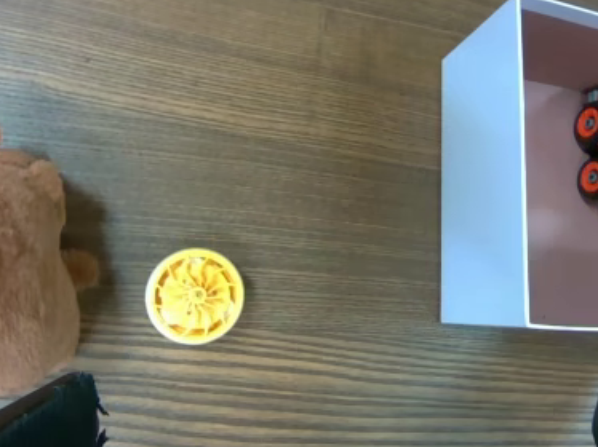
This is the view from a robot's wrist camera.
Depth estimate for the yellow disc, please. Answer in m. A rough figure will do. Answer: approx. 0.27 m
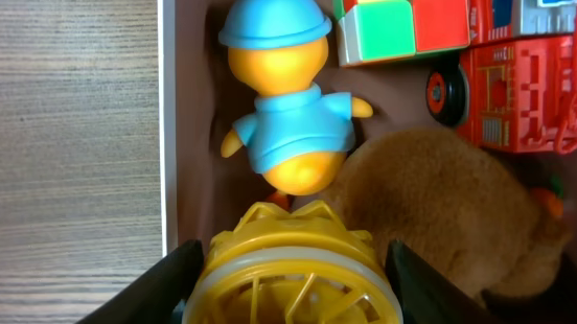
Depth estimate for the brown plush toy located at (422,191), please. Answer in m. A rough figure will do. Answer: approx. 0.14 m
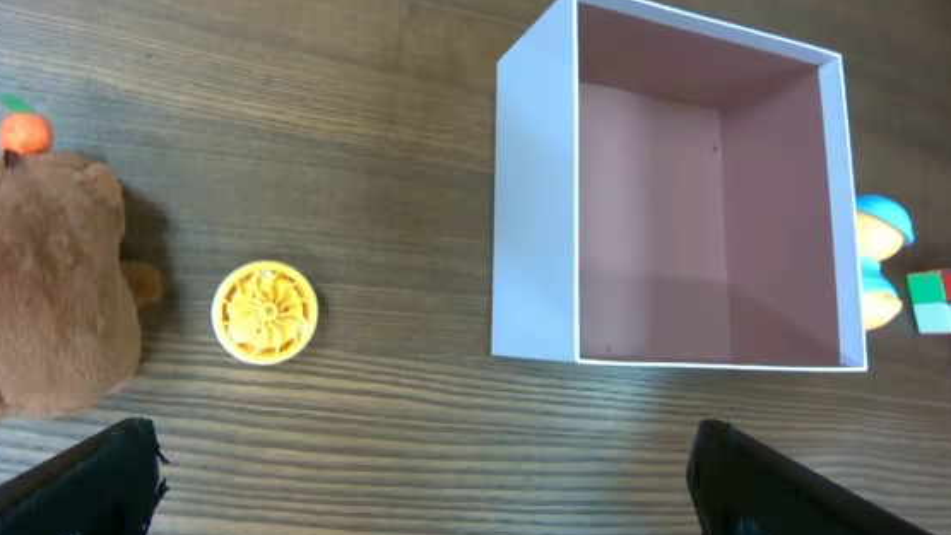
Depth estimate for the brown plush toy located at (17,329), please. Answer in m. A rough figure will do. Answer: approx. 0.19 m
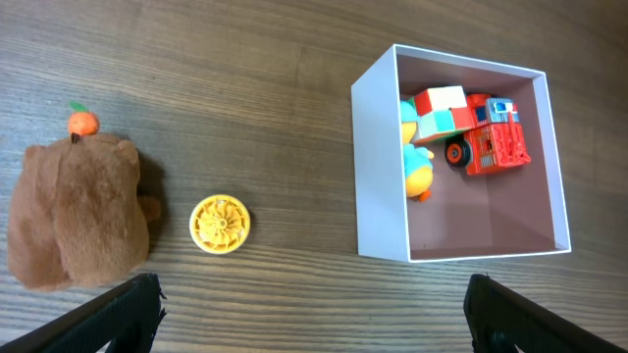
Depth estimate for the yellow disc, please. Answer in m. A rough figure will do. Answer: approx. 0.27 m
